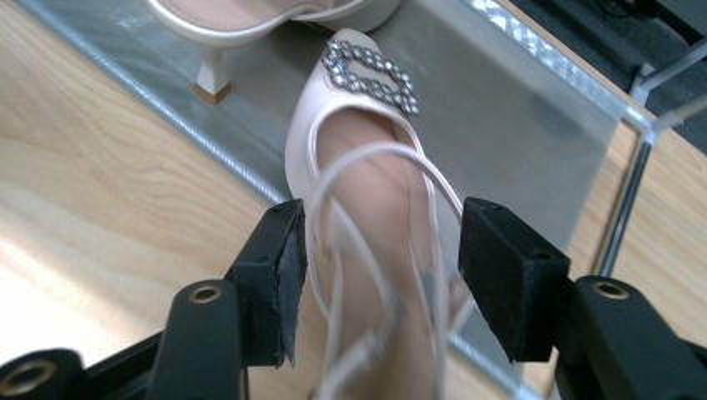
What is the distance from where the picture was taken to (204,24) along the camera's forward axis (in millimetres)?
151

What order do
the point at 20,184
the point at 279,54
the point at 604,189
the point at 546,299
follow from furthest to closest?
the point at 604,189, the point at 279,54, the point at 20,184, the point at 546,299

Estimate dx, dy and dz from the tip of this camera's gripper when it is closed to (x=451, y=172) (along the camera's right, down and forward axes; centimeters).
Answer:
(5.7, -2.5, 13.2)

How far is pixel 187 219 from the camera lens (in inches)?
7.45

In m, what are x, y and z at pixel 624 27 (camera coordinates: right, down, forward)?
(1.265, -0.803, 1.676)

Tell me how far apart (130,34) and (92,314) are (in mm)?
159

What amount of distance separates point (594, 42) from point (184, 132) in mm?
1905

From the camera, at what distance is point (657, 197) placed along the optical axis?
0.953ft

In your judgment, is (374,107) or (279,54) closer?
(374,107)

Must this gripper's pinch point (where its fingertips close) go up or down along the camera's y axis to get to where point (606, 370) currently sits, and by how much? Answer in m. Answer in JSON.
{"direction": "down", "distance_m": 0.019}

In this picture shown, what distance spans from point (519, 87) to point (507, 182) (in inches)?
3.52

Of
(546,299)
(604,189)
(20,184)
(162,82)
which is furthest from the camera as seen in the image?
(604,189)

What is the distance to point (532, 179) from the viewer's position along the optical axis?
0.262 m

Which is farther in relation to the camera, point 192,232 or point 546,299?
point 192,232

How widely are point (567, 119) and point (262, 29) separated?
0.252m

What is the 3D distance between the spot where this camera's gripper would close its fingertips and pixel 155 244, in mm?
128

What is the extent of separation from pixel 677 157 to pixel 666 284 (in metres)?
0.125

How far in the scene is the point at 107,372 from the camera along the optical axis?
0.059m

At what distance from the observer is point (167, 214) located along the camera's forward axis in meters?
0.187

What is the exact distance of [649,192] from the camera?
0.951 feet

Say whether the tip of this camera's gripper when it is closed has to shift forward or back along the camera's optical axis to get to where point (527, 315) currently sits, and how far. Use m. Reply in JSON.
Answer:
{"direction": "back", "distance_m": 0.040}

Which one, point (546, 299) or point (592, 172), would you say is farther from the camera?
point (592, 172)

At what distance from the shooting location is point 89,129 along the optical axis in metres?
0.192

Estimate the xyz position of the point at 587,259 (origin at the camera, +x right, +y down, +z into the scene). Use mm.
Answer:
(164, 42, 252)

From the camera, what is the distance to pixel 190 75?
216 mm

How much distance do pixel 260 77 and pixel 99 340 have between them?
166 millimetres

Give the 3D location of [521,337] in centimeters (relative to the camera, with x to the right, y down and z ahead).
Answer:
(3.4, 2.8, 7.3)
